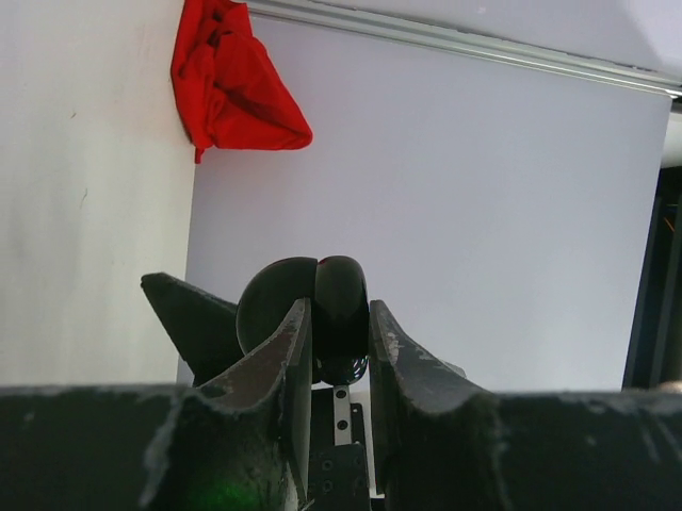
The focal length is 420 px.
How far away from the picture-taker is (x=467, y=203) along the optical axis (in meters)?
0.80

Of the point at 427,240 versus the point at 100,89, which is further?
the point at 427,240

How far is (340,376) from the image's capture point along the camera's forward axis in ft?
0.47

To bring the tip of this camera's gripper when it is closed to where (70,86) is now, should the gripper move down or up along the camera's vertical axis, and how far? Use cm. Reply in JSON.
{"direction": "up", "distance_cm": 12.8}

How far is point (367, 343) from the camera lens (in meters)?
0.14

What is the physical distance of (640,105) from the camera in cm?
84.8

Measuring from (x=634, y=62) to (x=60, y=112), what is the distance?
0.97 metres

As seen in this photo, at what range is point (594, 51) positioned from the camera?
2.579 ft

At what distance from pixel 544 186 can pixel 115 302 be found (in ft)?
2.53

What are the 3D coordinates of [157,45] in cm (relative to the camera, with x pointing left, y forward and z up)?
(19.5, 42.0, 21.4)

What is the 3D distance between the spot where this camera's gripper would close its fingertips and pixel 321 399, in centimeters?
11.1

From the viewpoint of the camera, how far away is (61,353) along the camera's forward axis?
288mm

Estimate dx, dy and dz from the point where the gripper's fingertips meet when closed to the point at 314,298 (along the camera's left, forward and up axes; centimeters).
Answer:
(0.9, -0.5, 0.4)

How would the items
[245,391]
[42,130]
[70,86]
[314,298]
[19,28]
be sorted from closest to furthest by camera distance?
1. [245,391]
2. [314,298]
3. [19,28]
4. [42,130]
5. [70,86]

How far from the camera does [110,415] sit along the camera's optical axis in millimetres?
32

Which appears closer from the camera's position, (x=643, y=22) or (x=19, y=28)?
(x=19, y=28)

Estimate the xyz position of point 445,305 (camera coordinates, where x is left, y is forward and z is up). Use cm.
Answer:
(-19.1, 80.6, -9.8)

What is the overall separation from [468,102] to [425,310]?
404 millimetres

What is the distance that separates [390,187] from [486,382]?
0.43 metres

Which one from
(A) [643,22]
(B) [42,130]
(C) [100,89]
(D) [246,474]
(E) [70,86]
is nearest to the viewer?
(D) [246,474]

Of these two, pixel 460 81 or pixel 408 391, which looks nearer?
pixel 408 391

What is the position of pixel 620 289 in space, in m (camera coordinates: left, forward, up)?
(-0.578, 0.871, -0.073)

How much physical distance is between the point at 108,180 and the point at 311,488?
0.29m

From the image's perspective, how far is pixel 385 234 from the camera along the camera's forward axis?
776 millimetres

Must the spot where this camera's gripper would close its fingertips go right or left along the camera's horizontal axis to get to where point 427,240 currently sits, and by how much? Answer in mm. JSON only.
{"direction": "right", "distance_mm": 155}

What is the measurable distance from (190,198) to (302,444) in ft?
2.00

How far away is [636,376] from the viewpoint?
1.97 metres
